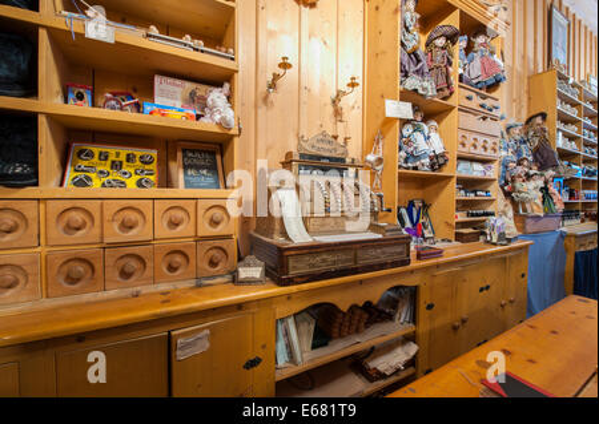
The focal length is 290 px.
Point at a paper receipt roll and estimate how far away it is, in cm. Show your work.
Position in the image: (293, 215)
Edges: (282, 189), (302, 242)
Apparent size = √((302 − 282)² + (242 − 189)²) = 57 px
True size ≈ 23.7 cm
Distance from the camera = focal length × true size ÷ apparent size = 290 × 23.7 ÷ 57 = 120.6 cm
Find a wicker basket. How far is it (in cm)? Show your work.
Position in the image: (537, 223)
Edges: (515, 223), (561, 222)
Apparent size = √((561 − 515)² + (223 − 222)²) = 46 px
True size ≈ 36.9 cm
Distance from the camera = focal length × true size ÷ apparent size = 290 × 36.9 ÷ 46 = 232.6 cm
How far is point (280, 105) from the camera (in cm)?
156.0
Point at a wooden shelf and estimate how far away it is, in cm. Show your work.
Position in the image: (139, 55)
Edges: (52, 39), (234, 73)
Apparent size = √((234 − 52)² + (73 − 39)²) = 185 px
True size ≈ 70.7 cm
Distance from the camera = focal length × true size ÷ apparent size = 290 × 70.7 ÷ 185 = 110.8 cm
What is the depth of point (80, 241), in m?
0.99
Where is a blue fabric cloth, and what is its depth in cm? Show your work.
Position in the image: (546, 270)
Edges: (542, 310), (549, 233)
Apparent size = √((549 − 542)² + (310 − 233)²) = 77 px
True size ≈ 63.3 cm
Distance from the camera = focal length × true size ÷ apparent size = 290 × 63.3 ÷ 77 = 238.4 cm
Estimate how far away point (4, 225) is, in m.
0.91
